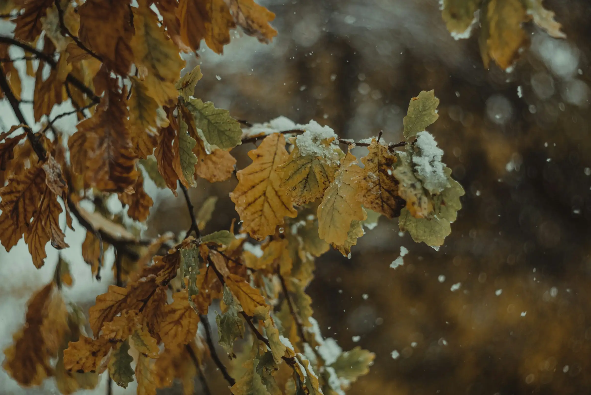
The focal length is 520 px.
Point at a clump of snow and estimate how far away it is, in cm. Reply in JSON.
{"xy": [430, 163], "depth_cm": 42.4}
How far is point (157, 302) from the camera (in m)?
0.563
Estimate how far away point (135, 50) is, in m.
0.437
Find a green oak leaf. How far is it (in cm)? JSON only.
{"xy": [420, 113], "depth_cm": 43.9}
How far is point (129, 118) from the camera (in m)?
0.462
